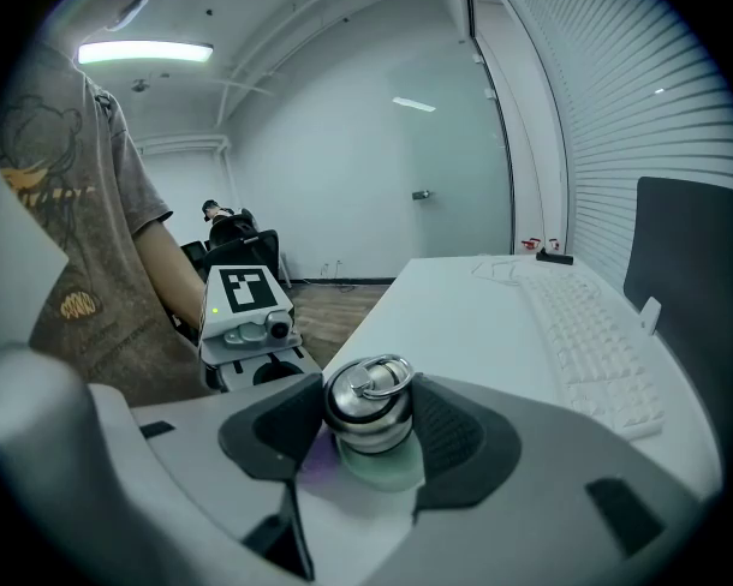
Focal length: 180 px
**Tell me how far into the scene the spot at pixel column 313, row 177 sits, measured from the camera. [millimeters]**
2004 mm.

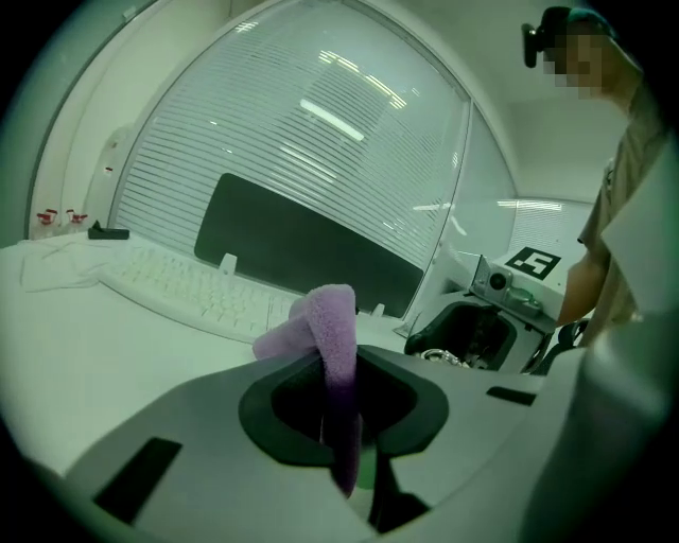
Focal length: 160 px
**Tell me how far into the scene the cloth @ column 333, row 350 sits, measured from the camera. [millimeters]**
82 mm.

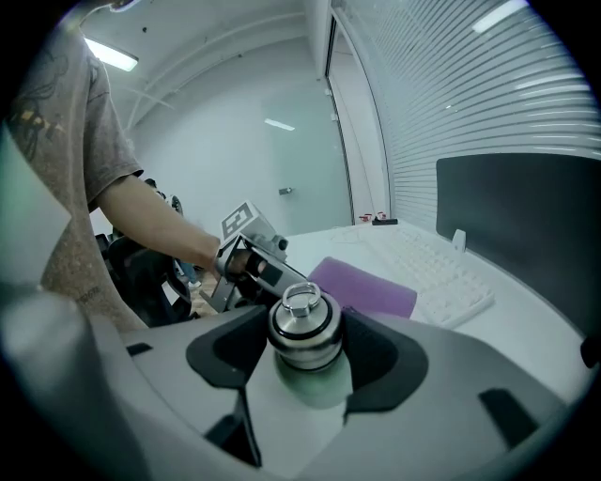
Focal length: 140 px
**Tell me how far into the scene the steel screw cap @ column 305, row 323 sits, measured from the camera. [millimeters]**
78 mm.

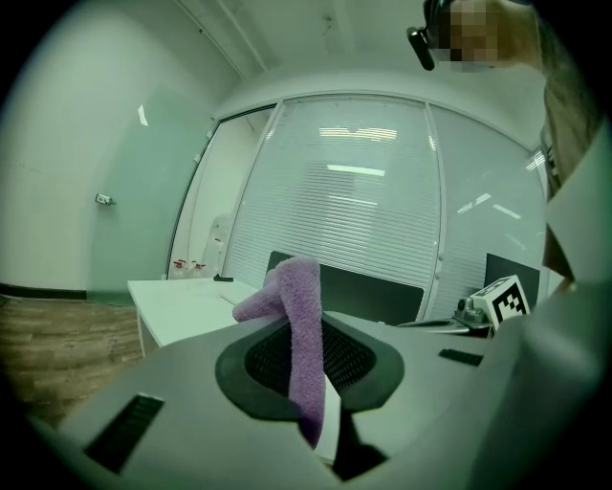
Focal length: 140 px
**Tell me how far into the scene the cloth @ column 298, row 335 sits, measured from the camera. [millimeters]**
85 mm.

